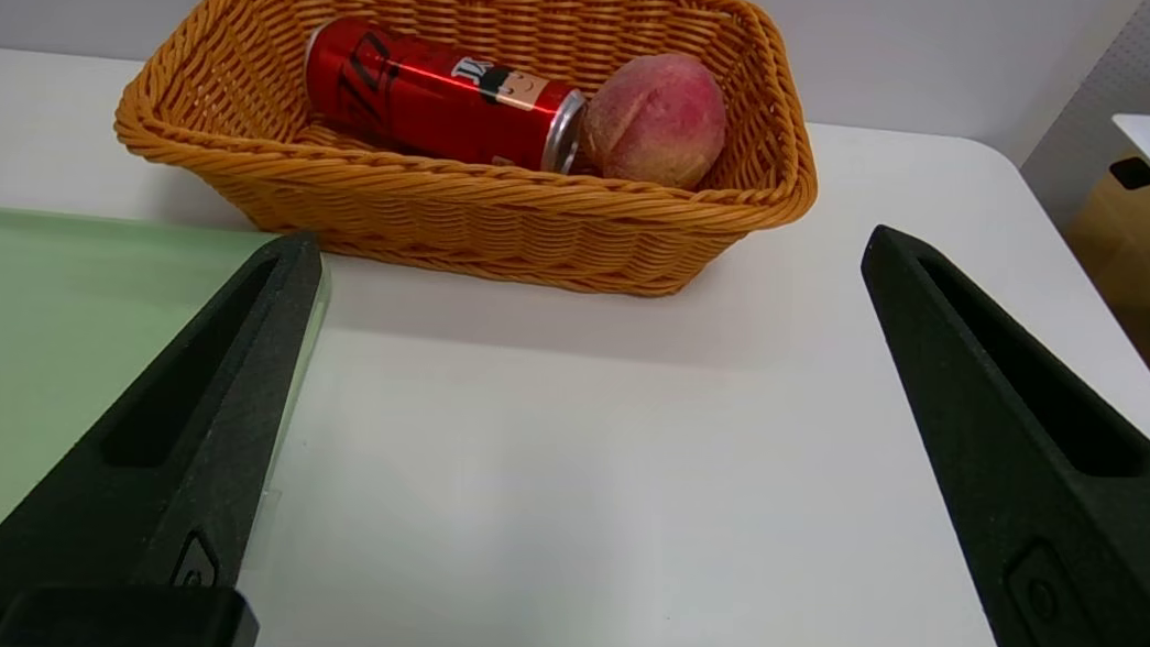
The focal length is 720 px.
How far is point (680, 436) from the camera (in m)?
0.314
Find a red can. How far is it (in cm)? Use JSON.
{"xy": [416, 92], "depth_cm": 37.6}
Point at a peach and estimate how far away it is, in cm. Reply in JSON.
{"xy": [656, 118], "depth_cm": 34.2}
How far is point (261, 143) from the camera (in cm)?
28.9
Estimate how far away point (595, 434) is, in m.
0.312
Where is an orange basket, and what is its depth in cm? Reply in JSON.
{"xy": [588, 233], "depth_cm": 31.6}
